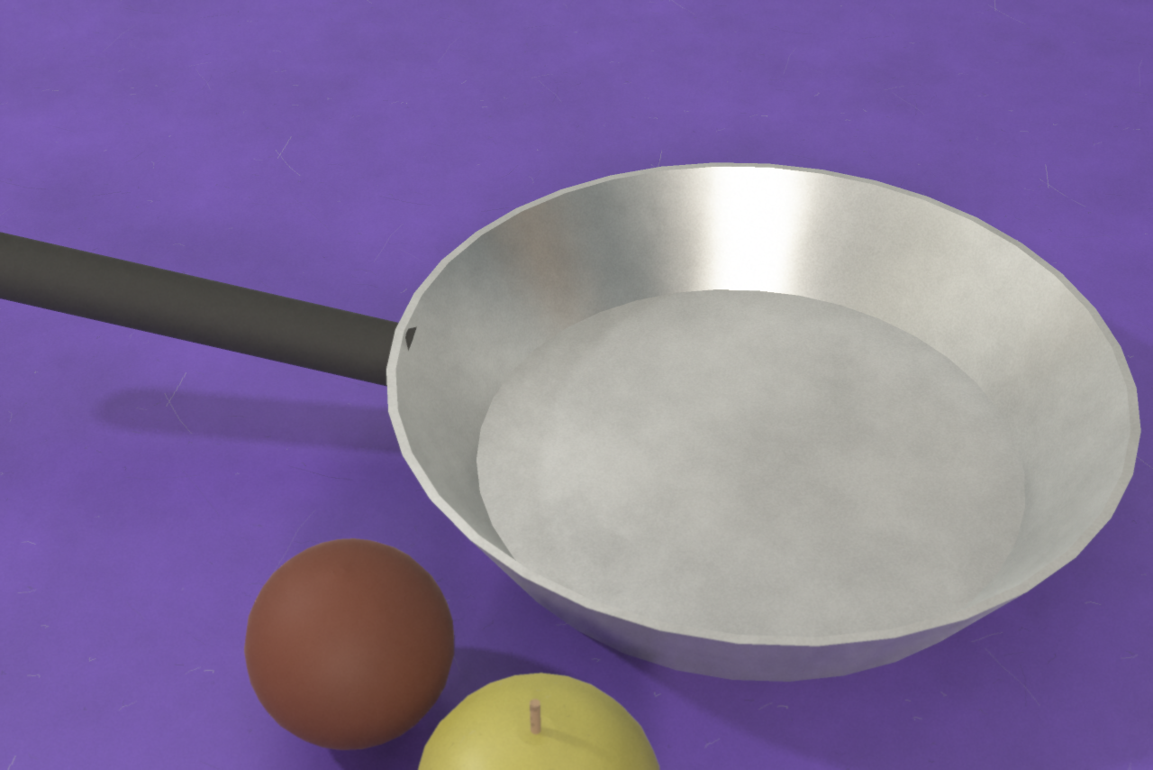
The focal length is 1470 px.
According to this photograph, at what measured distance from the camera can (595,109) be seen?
0.691m

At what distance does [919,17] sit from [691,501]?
385mm

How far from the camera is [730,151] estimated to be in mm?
662

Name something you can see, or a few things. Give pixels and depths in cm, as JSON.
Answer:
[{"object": "ball", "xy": [349, 644], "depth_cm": 38.0}]

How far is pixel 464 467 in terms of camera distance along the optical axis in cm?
48.8

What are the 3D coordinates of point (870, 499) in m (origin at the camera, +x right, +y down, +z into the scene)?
(0.097, 0.038, 0.486)

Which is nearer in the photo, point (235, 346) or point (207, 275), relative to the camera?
point (235, 346)

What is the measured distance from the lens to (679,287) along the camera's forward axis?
1.882 feet

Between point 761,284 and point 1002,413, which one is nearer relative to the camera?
point 1002,413

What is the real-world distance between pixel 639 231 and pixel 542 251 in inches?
1.63

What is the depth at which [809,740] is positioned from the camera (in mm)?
418

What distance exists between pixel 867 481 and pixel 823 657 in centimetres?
10.3

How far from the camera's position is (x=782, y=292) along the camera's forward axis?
573 mm

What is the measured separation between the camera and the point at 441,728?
364 mm

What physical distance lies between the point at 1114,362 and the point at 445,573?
227mm

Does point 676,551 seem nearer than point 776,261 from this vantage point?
Yes

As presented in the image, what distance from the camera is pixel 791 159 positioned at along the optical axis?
0.656 metres

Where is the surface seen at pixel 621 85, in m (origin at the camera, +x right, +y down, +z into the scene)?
(0.022, -0.145, 0.709)
